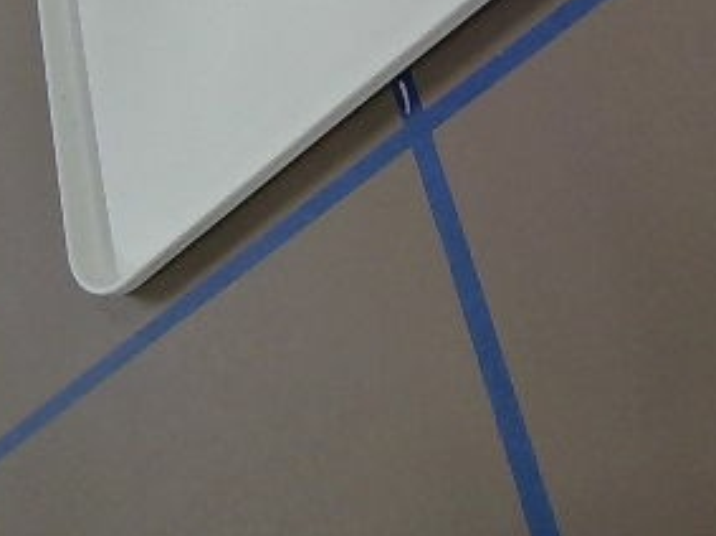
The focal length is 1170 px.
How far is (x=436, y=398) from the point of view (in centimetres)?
40.1

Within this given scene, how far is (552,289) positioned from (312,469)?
0.118 metres

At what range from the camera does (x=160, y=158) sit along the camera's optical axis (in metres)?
0.539

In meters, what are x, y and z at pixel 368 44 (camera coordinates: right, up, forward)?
(0.004, 0.088, 0.458)

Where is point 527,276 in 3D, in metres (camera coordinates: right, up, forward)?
(0.056, -0.003, 0.384)

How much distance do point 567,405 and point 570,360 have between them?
1.4 centimetres

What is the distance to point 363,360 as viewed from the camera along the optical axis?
0.429 metres

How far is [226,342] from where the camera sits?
1.587 ft

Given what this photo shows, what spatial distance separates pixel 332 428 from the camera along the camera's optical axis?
0.433m

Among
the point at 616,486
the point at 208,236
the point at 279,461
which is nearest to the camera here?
the point at 616,486

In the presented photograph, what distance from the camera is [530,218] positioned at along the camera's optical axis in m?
0.388

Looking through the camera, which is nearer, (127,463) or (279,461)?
(279,461)

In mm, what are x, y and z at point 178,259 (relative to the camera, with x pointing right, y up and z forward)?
(-75, 5, 517)

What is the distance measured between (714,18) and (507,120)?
3.28 inches

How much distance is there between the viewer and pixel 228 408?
47.5cm

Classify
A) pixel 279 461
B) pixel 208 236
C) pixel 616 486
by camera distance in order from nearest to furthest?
pixel 616 486 → pixel 279 461 → pixel 208 236

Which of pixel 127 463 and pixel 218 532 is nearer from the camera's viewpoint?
pixel 218 532

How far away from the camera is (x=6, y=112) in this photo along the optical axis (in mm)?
650

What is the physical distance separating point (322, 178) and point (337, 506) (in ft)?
0.409

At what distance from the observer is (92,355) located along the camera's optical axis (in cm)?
54.7

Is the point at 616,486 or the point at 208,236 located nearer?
the point at 616,486

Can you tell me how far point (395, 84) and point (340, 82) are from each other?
0.094ft

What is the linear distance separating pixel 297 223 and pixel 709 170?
18.1cm
